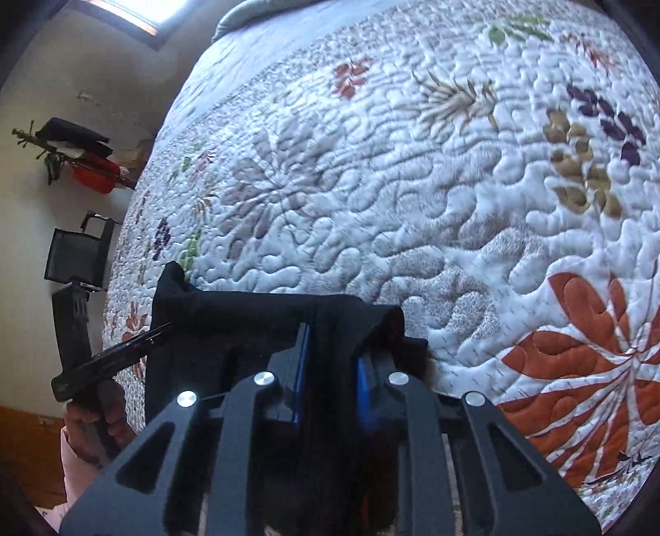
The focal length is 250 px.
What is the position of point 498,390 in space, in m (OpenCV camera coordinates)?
(0.090, 0.065, 0.104)

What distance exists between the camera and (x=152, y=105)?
60.78 inches

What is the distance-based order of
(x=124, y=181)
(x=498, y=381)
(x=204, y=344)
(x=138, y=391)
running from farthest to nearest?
(x=124, y=181) → (x=138, y=391) → (x=204, y=344) → (x=498, y=381)

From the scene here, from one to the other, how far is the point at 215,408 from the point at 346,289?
0.117 meters

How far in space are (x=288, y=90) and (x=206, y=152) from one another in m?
0.189

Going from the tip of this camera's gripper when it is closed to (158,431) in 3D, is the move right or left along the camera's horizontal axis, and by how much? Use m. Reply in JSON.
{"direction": "left", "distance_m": 0.051}

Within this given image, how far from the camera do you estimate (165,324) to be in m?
0.223

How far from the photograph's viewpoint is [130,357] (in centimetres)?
16.5

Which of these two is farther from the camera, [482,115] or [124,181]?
[124,181]

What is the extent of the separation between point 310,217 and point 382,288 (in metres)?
0.084

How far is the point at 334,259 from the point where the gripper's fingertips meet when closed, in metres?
0.066

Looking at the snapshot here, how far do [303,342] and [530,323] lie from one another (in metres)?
0.117

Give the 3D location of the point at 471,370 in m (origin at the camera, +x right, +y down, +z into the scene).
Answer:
(0.076, 0.055, 0.116)

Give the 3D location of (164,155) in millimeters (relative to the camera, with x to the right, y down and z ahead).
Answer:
(-487, -337, 563)

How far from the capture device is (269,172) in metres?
0.245

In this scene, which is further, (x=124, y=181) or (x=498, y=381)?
(x=124, y=181)

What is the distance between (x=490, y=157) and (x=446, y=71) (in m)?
0.118

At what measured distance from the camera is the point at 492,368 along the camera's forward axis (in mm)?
109

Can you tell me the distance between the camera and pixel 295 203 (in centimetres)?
21.3

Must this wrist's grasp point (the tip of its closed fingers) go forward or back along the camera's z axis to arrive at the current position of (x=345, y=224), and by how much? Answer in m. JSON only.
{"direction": "forward", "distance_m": 0.050}

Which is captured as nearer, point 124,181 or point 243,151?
point 243,151

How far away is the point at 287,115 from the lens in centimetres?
27.0

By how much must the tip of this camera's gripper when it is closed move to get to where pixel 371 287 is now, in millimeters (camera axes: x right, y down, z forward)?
(24, -26, 31)

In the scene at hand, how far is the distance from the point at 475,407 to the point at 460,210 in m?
0.114

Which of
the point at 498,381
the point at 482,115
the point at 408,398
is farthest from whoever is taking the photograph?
the point at 482,115

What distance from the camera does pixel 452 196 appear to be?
140mm

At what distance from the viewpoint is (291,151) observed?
23.8 centimetres
